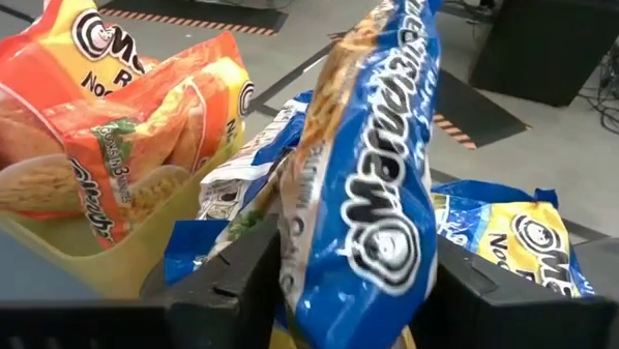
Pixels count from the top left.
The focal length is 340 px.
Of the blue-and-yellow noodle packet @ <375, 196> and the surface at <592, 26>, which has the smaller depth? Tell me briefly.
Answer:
The blue-and-yellow noodle packet @ <375, 196>, it seems.
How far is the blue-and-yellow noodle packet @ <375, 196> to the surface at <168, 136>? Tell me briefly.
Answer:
~0.11 m
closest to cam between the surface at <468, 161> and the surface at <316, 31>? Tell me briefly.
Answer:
The surface at <468, 161> is in front.
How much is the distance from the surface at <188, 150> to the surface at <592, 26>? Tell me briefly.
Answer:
approx 2.28 m
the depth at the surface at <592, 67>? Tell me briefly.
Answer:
I'd estimate 1.82 m.
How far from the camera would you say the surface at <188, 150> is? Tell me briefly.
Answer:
0.16 m.
